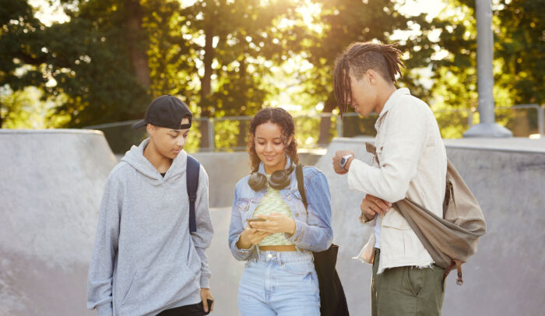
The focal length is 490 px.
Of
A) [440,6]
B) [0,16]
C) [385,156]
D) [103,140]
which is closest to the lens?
[385,156]

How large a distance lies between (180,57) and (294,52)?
20.2ft

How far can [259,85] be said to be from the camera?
2808 cm

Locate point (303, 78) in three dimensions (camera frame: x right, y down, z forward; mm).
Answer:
(1928, -5002, 30719)

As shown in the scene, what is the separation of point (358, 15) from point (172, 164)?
21875 millimetres

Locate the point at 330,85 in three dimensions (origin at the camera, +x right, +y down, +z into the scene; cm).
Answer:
(324, -407, 2738)

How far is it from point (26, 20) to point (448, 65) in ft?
61.1

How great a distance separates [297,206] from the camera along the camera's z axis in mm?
2975

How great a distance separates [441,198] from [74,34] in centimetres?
2159

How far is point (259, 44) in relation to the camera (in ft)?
81.5

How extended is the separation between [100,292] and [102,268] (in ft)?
0.43

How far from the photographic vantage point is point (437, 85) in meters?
26.8

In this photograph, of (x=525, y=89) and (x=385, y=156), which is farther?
(x=525, y=89)

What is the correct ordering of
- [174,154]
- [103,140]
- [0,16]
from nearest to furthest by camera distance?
[174,154]
[103,140]
[0,16]

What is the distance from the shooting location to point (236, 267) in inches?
287

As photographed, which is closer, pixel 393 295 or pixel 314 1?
pixel 393 295

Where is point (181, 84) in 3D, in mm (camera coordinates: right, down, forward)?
(-5221, -4199, 27969)

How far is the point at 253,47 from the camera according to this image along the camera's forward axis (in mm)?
24906

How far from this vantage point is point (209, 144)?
1819 cm

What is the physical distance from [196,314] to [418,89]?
2501 cm

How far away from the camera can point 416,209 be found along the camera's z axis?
222cm

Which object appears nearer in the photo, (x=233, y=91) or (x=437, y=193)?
(x=437, y=193)

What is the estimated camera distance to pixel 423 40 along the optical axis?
912 inches
